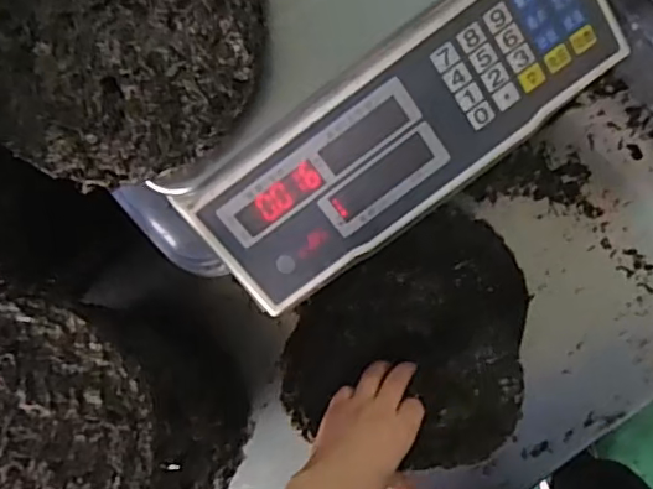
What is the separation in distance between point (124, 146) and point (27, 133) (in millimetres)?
70

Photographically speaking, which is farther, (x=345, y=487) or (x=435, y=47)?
(x=345, y=487)

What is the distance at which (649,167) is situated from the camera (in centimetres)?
69.7

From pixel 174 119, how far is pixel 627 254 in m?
0.47

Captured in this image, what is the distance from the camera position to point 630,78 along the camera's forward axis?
698 mm

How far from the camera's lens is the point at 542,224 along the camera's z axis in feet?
2.33

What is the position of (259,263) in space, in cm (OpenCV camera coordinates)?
(-4.8, 1.3, 52.5)

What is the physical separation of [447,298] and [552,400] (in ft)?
0.46

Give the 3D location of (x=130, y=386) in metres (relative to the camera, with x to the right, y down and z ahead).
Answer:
(-0.129, 0.094, 0.482)

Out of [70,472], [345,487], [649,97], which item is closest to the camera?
[70,472]

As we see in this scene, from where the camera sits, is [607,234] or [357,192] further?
[607,234]

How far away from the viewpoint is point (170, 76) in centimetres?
46.4

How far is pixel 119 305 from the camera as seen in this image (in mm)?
794

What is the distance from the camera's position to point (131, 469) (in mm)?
475

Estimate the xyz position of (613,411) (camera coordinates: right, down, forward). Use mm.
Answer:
(279, 162, 693)

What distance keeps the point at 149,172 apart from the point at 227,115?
0.06 m

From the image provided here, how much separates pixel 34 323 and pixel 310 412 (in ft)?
0.93

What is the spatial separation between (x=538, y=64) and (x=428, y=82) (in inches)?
3.23

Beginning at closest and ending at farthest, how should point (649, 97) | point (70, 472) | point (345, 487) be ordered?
point (70, 472) < point (345, 487) < point (649, 97)

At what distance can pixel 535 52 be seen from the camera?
49.8cm

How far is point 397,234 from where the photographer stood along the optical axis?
0.54 metres

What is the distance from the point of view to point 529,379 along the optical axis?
705mm

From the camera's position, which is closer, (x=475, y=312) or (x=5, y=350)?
(x=5, y=350)
